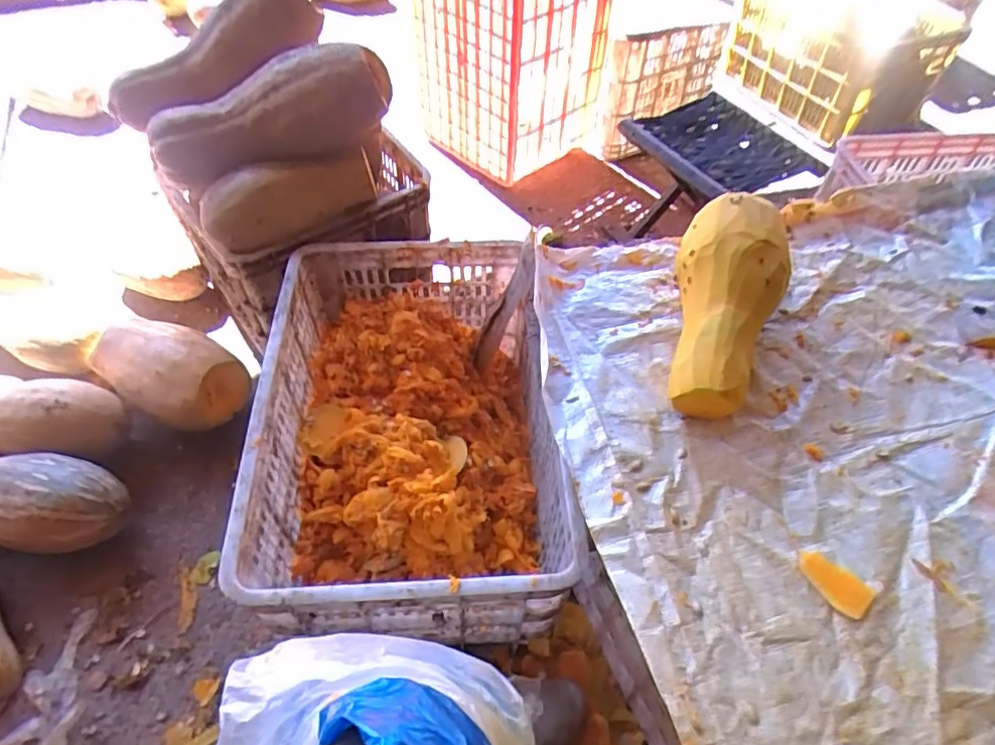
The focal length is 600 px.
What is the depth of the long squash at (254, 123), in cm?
87.9
